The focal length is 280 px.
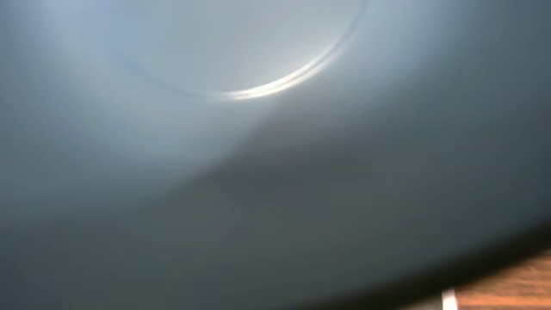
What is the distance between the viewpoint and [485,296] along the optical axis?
0.108 m
